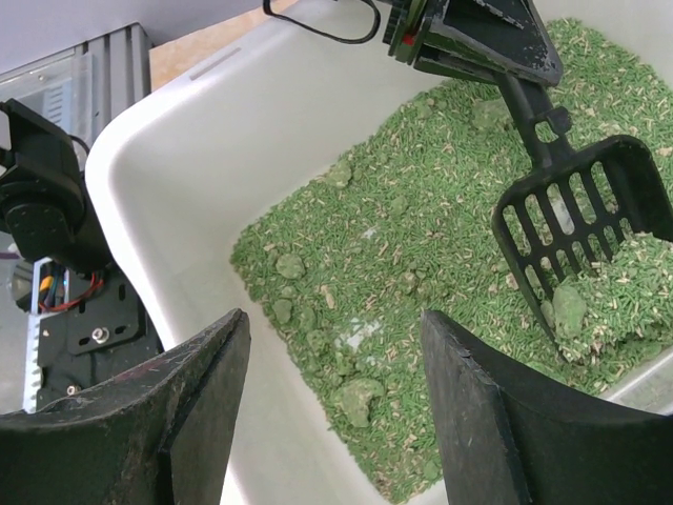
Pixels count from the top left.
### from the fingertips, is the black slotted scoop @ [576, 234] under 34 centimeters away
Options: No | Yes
Yes

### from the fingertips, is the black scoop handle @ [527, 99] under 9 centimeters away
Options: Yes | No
No

